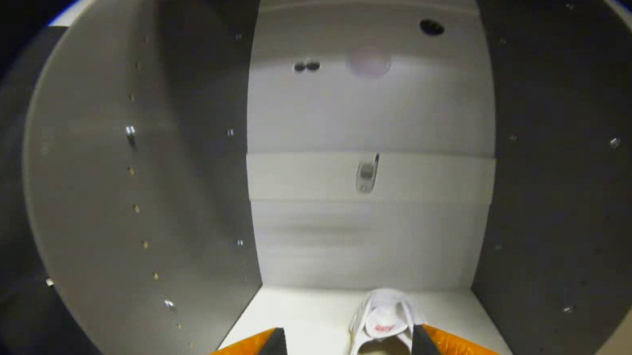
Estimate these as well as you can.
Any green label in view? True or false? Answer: False.
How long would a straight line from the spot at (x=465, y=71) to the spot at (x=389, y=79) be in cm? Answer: 12.2
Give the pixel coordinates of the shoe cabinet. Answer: (x=151, y=186)
